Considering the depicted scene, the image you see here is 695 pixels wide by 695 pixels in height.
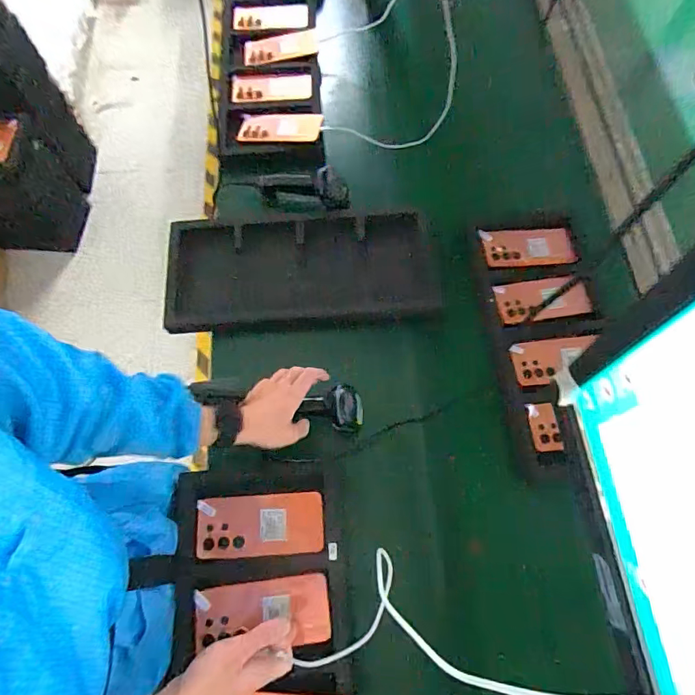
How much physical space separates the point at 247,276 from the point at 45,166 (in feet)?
4.006

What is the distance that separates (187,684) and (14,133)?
1667 millimetres

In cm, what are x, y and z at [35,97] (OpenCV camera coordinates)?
(-102.7, -82.4, 148.5)

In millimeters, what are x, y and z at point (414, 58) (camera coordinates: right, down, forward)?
(170, -727, 1137)

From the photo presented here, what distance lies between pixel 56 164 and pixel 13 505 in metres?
1.704

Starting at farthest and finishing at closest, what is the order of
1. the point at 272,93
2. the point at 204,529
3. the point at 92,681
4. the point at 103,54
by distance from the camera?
the point at 103,54 > the point at 272,93 > the point at 204,529 > the point at 92,681

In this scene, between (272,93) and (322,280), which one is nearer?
(322,280)

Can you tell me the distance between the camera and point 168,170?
6.464 ft

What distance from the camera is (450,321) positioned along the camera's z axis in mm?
845

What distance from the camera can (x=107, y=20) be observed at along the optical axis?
2.204m

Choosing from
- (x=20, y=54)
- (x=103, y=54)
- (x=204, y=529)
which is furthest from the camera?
(x=103, y=54)

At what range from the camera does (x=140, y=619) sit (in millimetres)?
479

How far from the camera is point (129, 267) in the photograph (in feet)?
6.026

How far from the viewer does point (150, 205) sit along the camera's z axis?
1.937 meters

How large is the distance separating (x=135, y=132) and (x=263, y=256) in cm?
155.6

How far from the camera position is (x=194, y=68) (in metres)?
2.221

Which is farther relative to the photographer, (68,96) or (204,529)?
(68,96)

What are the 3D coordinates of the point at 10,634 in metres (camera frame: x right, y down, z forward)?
(-0.216, 0.184, 0.289)

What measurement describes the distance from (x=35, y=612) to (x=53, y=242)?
5.825 ft

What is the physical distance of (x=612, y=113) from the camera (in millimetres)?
1178

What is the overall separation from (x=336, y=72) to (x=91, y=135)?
1.256 meters

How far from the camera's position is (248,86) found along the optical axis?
1.027 m

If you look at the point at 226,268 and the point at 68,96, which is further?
the point at 68,96
